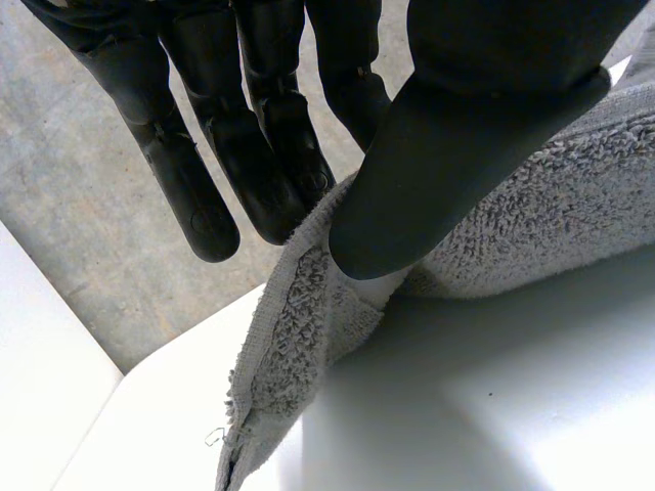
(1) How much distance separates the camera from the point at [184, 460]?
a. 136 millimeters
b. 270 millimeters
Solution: b
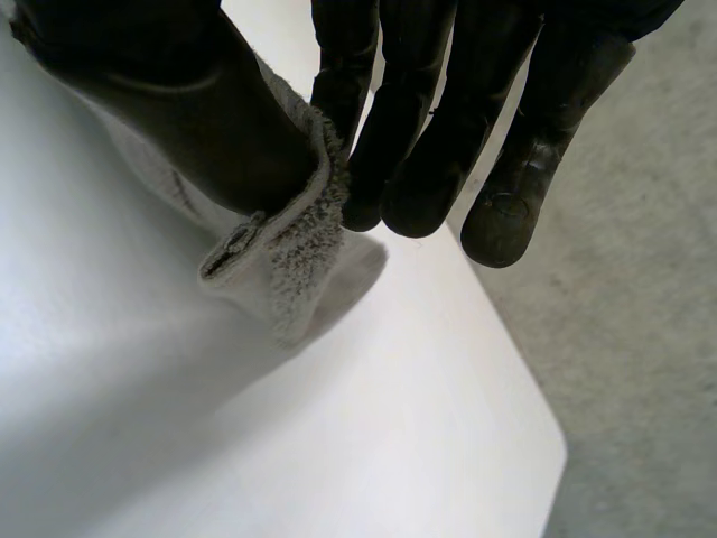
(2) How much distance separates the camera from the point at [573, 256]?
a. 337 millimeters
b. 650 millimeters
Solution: b
